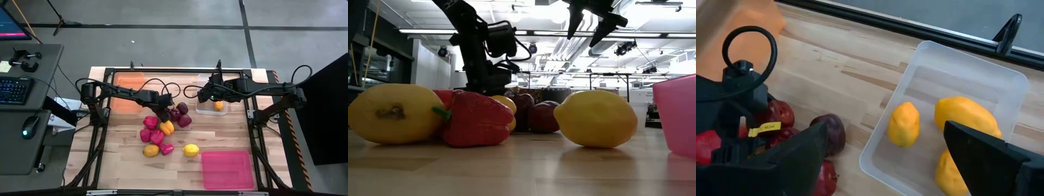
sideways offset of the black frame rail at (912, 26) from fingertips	right by 3 in
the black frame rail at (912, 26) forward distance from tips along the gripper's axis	13 in
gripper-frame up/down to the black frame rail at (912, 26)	up by 3 in
